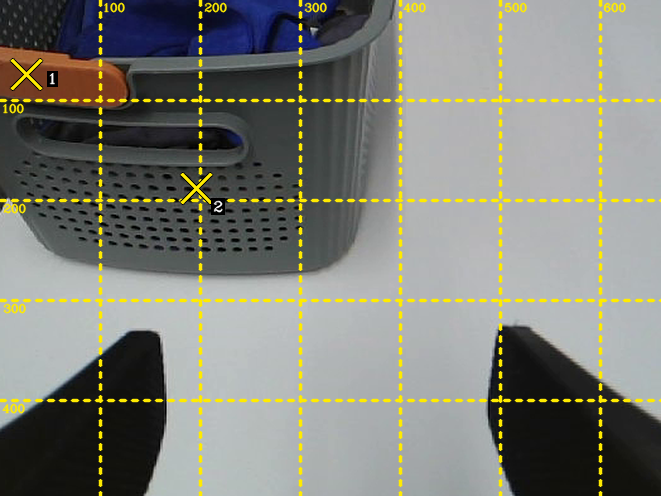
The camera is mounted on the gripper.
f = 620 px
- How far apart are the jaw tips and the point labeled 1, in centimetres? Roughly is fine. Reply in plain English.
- Close to 23 cm.
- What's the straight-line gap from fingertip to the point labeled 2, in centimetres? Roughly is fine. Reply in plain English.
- The fingertips are 25 cm from the point labeled 2.
